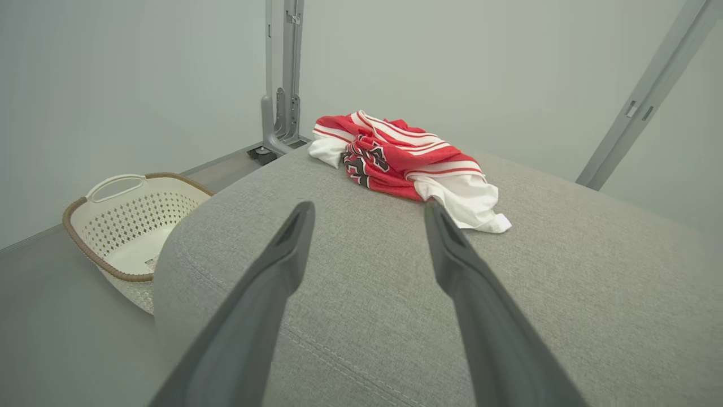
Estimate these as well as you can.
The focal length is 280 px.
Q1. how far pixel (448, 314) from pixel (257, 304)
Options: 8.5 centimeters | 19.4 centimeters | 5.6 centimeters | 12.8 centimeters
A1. 19.4 centimeters

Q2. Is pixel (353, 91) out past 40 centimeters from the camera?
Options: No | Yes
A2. Yes

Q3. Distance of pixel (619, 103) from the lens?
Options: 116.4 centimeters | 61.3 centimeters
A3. 61.3 centimeters

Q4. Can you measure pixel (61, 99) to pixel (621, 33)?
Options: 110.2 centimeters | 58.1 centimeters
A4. 110.2 centimeters

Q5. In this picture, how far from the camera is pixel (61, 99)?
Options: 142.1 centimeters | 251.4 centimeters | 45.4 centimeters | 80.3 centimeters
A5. 45.4 centimeters

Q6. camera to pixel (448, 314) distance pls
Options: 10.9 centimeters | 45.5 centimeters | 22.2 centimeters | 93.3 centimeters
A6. 22.2 centimeters

